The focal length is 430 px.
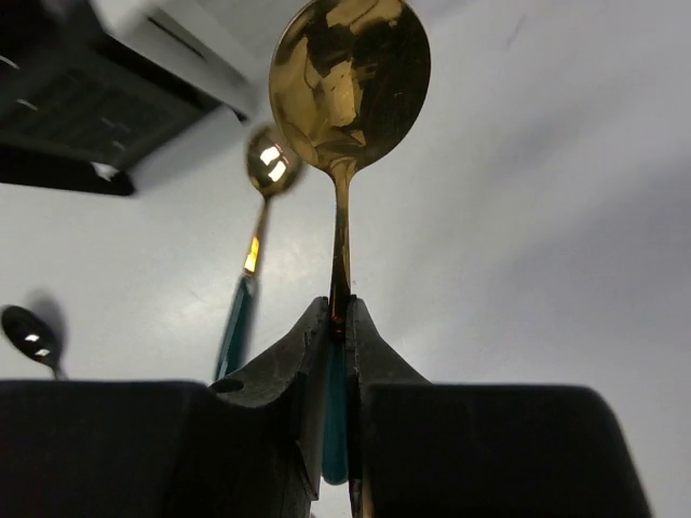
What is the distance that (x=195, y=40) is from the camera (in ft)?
0.584

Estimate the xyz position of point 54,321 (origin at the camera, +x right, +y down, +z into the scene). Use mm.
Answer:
(-221, 47, 309)

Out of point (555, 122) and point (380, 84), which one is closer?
point (380, 84)

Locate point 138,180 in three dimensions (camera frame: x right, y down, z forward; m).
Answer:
(-0.146, -0.052, 0.287)

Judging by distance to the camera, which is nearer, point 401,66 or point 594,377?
point 401,66

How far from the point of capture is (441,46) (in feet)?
0.802

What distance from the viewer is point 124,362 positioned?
302mm

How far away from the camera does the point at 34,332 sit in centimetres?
30.6

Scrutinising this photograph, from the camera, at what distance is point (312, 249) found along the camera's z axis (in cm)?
26.9

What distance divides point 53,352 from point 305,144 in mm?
297

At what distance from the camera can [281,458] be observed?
56mm

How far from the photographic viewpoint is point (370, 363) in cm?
8.9

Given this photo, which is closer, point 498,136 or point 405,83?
point 405,83

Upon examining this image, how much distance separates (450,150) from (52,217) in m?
0.280

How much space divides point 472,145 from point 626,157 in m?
0.084

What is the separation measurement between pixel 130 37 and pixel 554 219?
0.222 meters

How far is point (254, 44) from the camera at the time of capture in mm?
194
